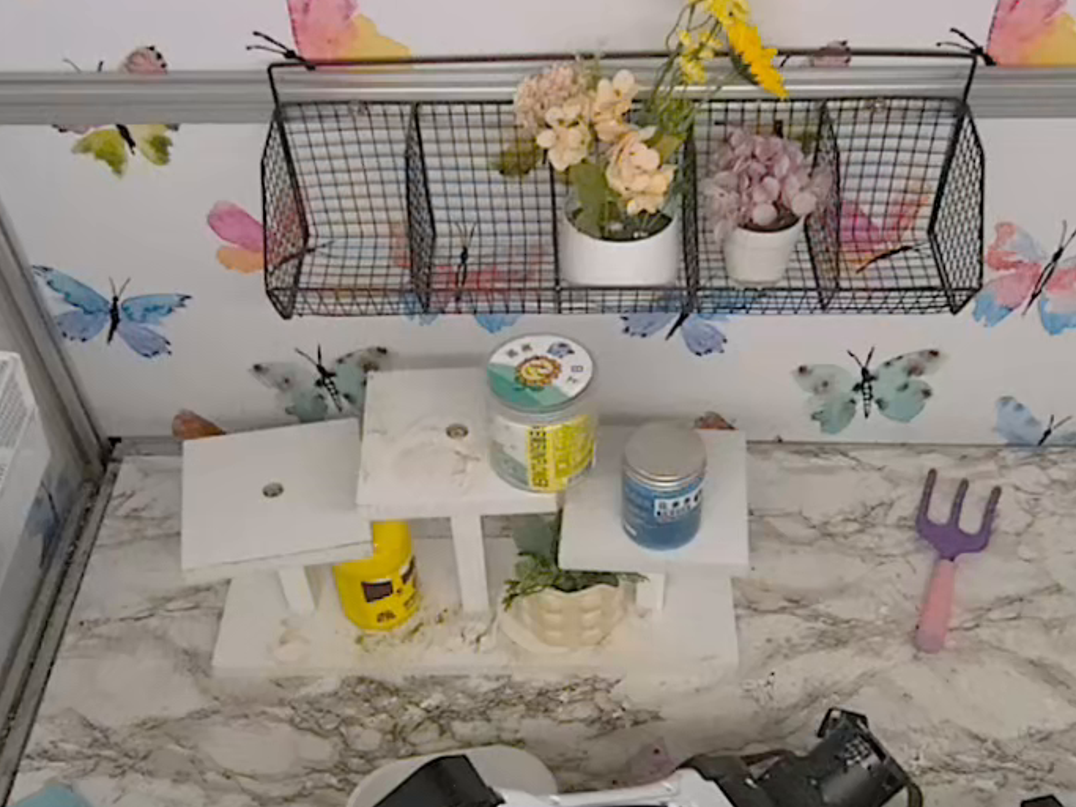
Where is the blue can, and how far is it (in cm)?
(664, 462), 89.8 cm
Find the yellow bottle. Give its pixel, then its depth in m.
(380, 590), 1.025 m
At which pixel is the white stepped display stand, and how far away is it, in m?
(382, 535), 0.979 m
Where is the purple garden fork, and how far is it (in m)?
(952, 538), 1.164 m
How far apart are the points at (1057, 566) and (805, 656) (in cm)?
27.5
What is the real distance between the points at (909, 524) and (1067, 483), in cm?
17.8
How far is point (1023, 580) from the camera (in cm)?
113.0
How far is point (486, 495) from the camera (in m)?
0.887
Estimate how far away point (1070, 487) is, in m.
1.206
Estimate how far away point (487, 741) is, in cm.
101.9
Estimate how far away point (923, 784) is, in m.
0.992
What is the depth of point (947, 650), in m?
1.078
